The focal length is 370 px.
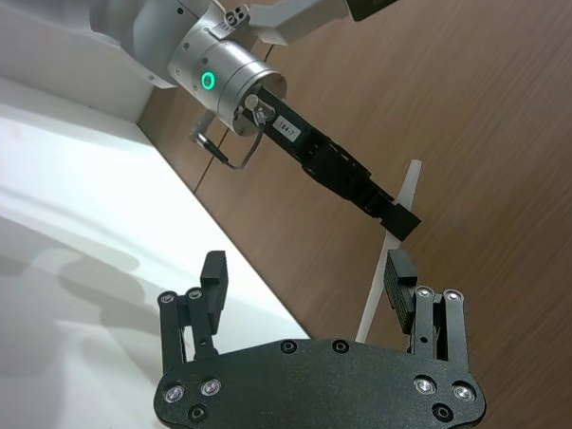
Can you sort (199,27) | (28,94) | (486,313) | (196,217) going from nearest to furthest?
(199,27), (486,313), (196,217), (28,94)

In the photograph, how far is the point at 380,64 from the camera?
53.9cm

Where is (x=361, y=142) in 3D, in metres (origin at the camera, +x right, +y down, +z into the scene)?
(0.110, -0.104, 0.540)

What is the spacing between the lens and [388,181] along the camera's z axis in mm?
500

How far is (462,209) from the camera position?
1.414ft

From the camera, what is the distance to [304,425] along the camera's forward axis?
0.340ft

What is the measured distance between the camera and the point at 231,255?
63.3 centimetres

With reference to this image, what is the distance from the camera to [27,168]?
21.15 inches

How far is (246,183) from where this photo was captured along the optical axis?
0.705 m

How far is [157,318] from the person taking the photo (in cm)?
41.1

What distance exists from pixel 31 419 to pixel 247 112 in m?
0.265

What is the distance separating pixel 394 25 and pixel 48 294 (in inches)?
21.70

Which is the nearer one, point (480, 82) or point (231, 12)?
point (231, 12)

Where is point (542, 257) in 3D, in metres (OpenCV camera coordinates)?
(0.257, 0.043, 0.373)

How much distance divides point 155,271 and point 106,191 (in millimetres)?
207

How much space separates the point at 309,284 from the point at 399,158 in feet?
0.733

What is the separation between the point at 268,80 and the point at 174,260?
33.8 cm

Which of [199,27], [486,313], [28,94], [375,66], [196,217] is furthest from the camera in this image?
[28,94]

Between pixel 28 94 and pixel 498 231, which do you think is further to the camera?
pixel 28 94

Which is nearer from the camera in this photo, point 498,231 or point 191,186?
point 498,231

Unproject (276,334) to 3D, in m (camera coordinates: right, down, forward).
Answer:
(-0.013, 0.160, 0.498)

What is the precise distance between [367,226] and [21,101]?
0.740 meters

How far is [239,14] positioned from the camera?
0.287 meters
